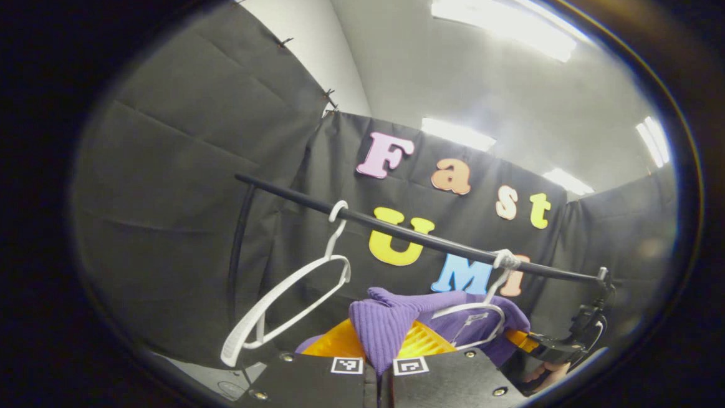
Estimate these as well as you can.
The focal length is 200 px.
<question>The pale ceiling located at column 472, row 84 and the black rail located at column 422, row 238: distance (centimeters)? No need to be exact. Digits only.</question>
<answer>277</answer>
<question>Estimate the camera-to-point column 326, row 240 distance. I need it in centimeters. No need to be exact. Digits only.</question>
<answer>108</answer>
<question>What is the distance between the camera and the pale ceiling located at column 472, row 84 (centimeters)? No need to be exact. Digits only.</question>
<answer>185</answer>
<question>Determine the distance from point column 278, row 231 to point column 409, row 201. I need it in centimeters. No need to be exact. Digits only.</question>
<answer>79</answer>
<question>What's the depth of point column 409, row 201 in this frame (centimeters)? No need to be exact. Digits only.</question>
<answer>115</answer>
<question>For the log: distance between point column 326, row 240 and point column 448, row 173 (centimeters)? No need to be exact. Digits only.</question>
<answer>88</answer>
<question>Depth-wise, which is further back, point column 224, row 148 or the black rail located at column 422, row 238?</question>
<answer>point column 224, row 148</answer>
